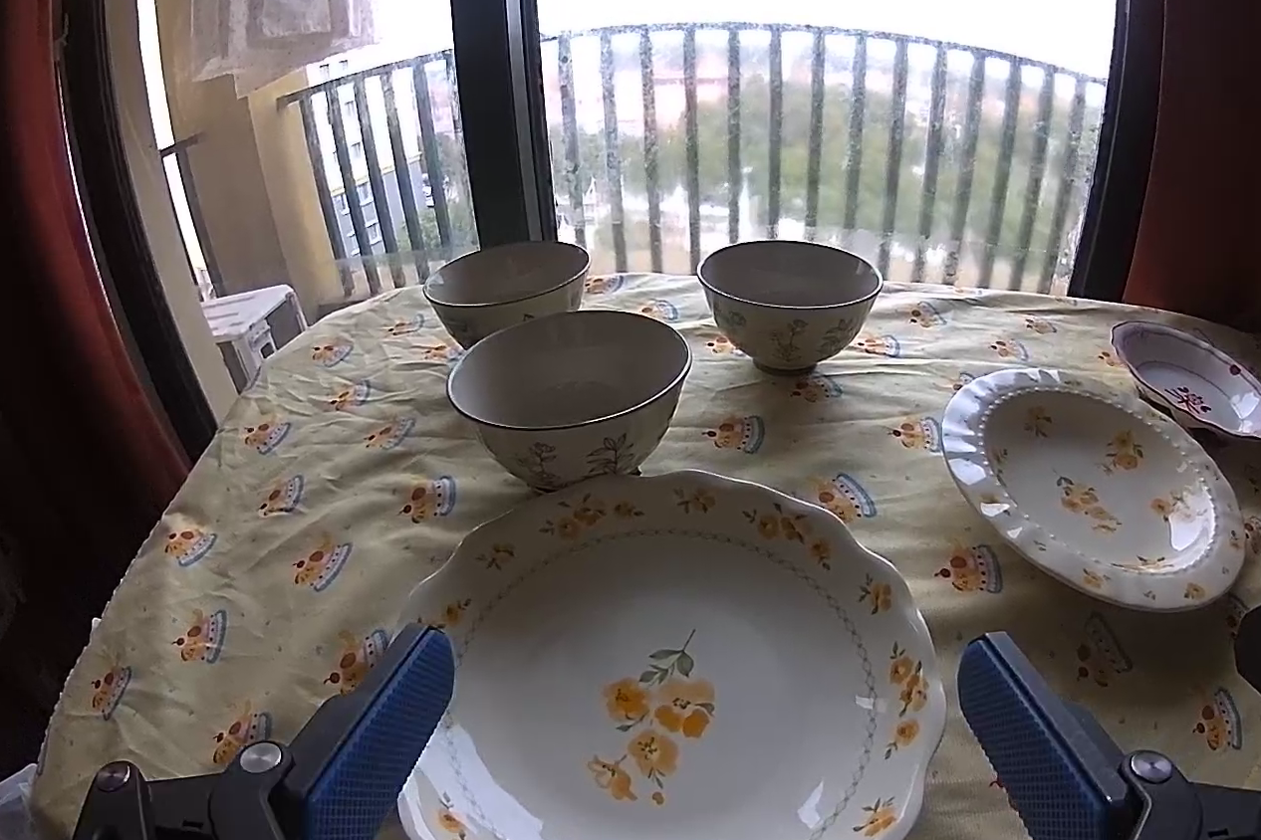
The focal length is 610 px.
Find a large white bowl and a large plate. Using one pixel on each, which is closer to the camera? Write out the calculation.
Large white bowl: pixel (567, 398), depth: about 34.8 cm
Large plate: pixel (688, 735), depth: about 22.6 cm
Comparison: 22.6 < 34.8
Answer: large plate
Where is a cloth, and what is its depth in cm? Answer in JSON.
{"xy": [346, 443], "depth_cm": 37.6}
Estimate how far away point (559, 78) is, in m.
0.627
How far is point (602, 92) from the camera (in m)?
0.641
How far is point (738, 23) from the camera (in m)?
0.583
